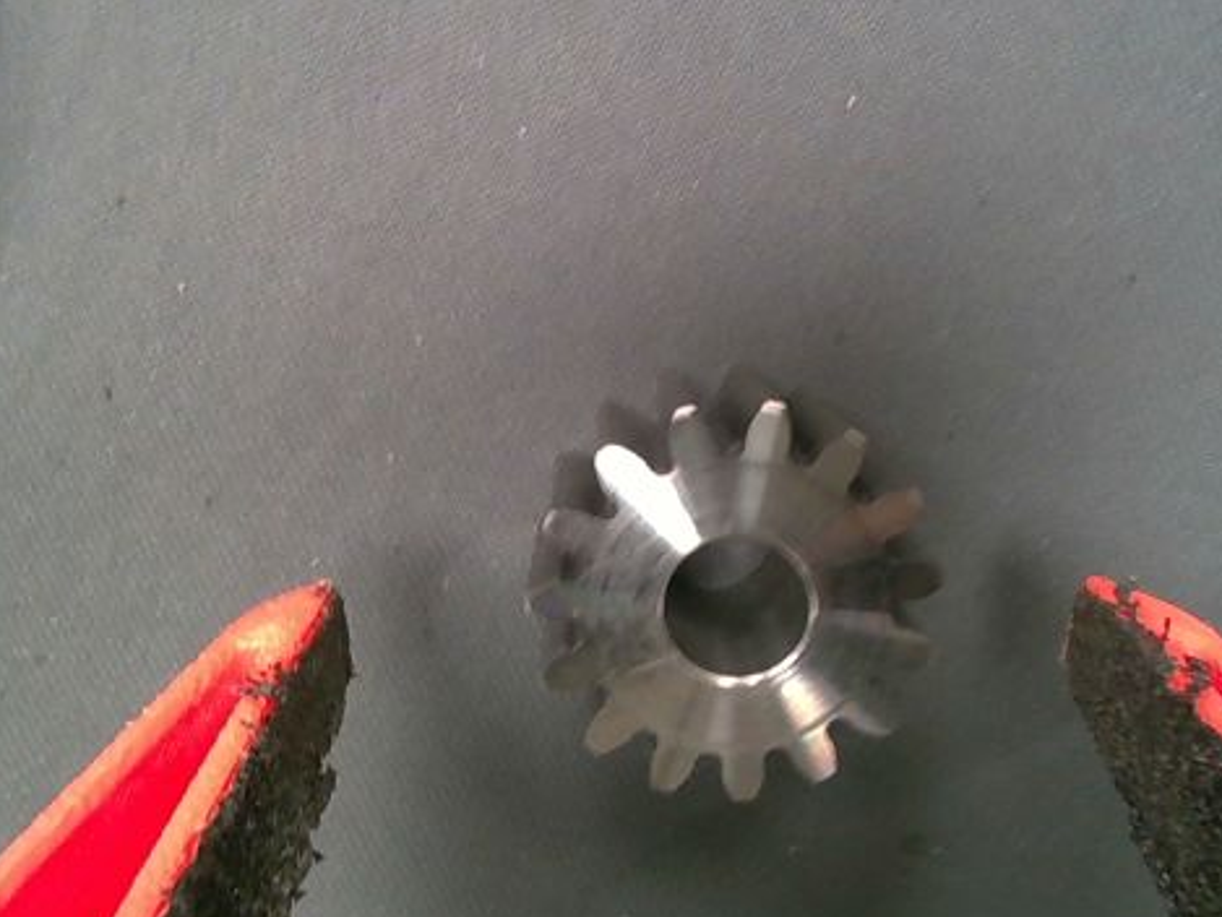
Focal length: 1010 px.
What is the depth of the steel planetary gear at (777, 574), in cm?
10.9
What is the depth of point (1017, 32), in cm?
11.6
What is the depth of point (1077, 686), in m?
0.096
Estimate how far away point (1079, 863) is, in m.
0.130
